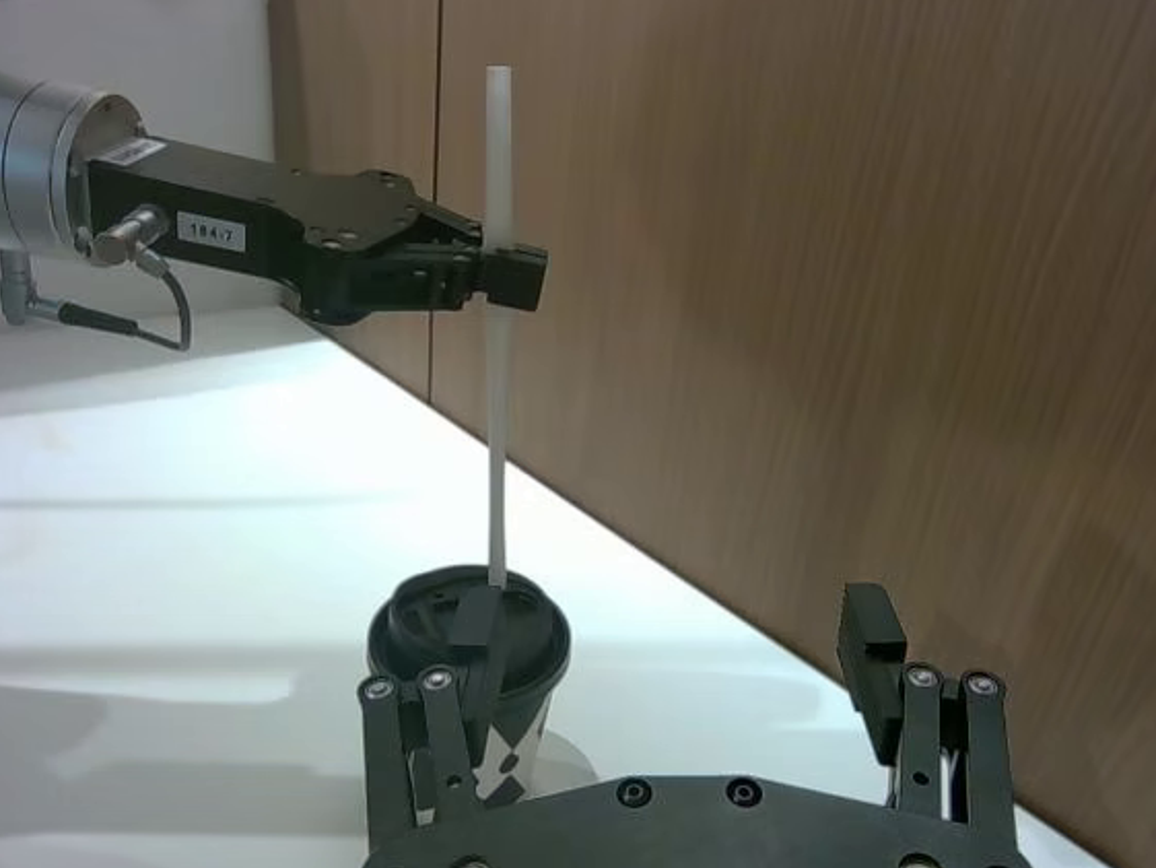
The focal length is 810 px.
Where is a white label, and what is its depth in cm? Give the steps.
Position in the image: (198, 229)
Edge pixels: (177, 224), (244, 238)
Apparent size = √((244 − 177)² + (238 − 224)²) = 68 px
Actual size ≈ 2.2 cm
Distance from the camera = focal length × actual size ÷ apparent size = 810 × 2.2 ÷ 68 = 26.2 cm
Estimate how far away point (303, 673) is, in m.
0.464
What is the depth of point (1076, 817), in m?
0.415
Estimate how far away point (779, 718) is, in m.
0.476
